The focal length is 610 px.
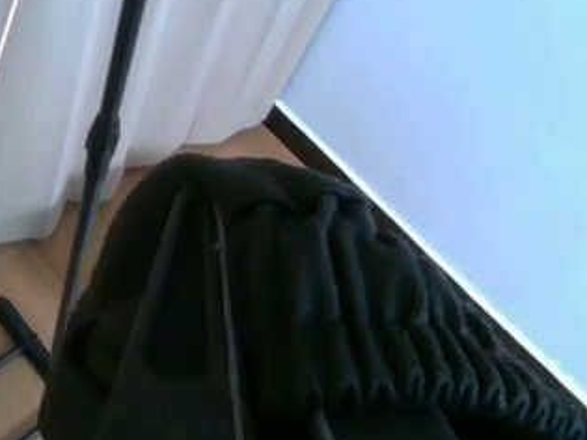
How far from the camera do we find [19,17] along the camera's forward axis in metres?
0.813

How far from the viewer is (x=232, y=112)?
1.639 meters

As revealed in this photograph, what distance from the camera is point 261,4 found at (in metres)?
1.280

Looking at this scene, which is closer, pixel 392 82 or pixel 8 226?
pixel 8 226

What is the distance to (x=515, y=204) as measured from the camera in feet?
5.025

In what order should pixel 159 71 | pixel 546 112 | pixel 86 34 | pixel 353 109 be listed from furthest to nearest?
1. pixel 353 109
2. pixel 546 112
3. pixel 159 71
4. pixel 86 34

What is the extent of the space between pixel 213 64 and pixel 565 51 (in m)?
0.707

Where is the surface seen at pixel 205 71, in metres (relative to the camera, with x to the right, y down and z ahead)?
(-0.194, -0.326, 1.323)

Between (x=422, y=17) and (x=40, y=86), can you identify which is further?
(x=422, y=17)

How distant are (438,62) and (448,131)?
17.1 centimetres

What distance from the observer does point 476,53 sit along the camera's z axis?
140.5 centimetres

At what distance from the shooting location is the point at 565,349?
165.4cm

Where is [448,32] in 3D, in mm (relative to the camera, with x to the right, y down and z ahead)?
(337, -418, 1418)

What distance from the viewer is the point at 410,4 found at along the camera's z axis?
1436mm

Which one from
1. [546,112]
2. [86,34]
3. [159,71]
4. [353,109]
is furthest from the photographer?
[353,109]

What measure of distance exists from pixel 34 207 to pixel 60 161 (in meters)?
0.167

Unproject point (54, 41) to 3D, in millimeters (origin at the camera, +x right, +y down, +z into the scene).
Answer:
(-355, -267, 865)

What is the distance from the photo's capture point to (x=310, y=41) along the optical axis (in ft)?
5.442

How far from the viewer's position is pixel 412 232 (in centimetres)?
176.0

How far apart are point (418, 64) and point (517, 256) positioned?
53.3 cm

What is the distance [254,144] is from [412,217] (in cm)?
49.8

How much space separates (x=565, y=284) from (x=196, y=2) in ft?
3.574

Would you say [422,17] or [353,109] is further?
[353,109]
